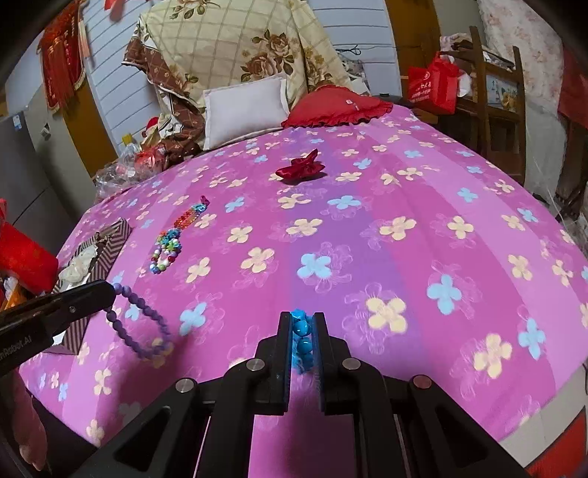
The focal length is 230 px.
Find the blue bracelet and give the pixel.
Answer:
(303, 338)

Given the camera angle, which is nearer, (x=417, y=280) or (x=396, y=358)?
(x=396, y=358)

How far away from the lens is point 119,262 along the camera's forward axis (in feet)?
1.162

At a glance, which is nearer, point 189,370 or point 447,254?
point 189,370

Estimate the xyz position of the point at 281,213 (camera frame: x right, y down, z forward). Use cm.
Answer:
(-1.8, -3.7, 33.0)

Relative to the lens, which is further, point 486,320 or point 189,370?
point 189,370

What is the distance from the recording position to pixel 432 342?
0.479 feet

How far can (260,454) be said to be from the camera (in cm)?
10.8

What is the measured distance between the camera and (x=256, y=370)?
2.82 inches

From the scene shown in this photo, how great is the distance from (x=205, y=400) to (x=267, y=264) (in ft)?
0.653

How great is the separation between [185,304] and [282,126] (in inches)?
33.63

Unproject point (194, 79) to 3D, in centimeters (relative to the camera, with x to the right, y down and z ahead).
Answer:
(-50.1, -83.1, 87.9)

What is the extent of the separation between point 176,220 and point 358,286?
0.346 metres

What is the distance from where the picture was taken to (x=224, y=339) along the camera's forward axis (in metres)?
0.193

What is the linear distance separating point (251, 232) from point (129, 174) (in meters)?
1.003

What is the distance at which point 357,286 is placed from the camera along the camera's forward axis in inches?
8.11

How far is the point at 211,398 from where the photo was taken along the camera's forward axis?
6.0cm

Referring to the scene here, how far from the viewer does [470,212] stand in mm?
246
